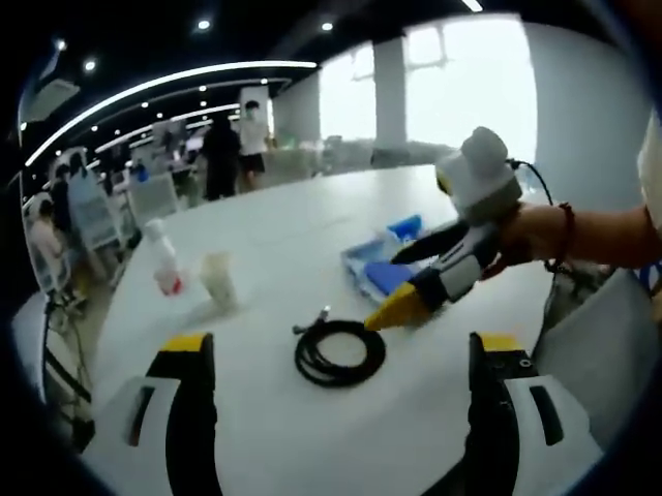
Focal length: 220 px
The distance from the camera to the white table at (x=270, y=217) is 68.9 centimeters.
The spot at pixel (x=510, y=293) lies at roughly 31.5 centimeters from the camera.
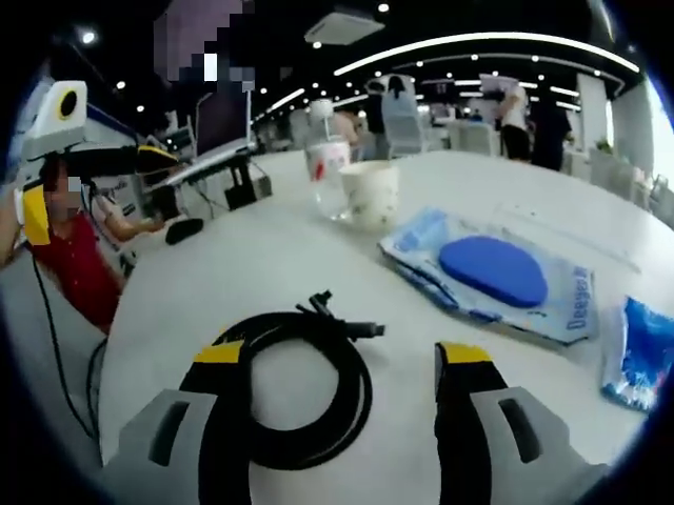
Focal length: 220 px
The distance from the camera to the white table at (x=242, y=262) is 25.9 centimeters.
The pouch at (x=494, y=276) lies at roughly 15.1 centimeters from the camera.
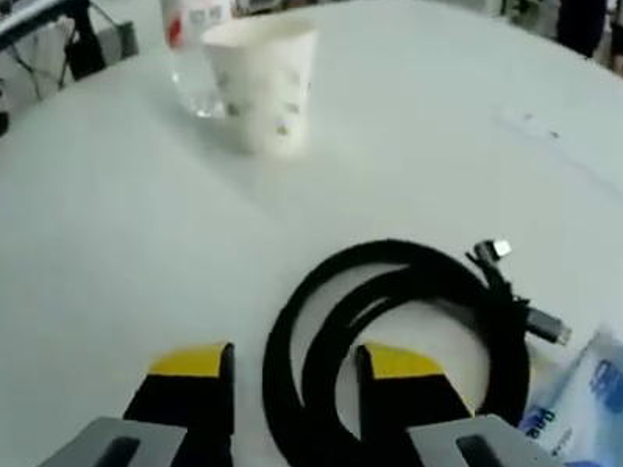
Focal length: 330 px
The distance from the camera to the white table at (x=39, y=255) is 15.3 centimeters.
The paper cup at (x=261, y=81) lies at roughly 16.8 centimeters from the camera.
